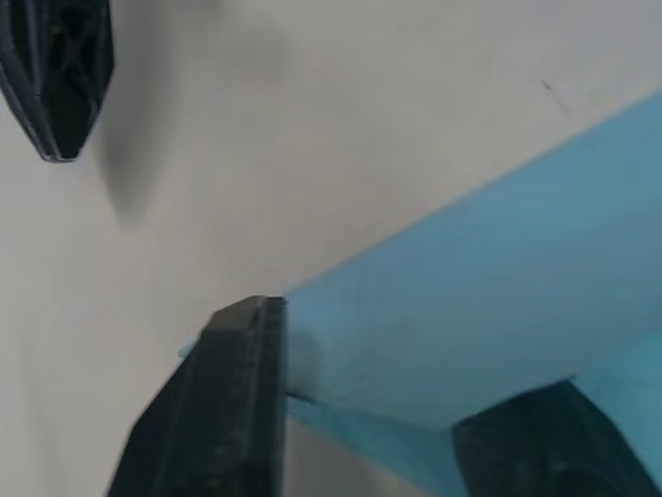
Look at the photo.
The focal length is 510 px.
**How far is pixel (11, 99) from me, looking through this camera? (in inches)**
5.1 inches

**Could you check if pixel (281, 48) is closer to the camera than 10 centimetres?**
no

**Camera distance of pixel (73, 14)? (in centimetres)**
13.1 centimetres

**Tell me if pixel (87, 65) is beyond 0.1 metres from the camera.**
yes

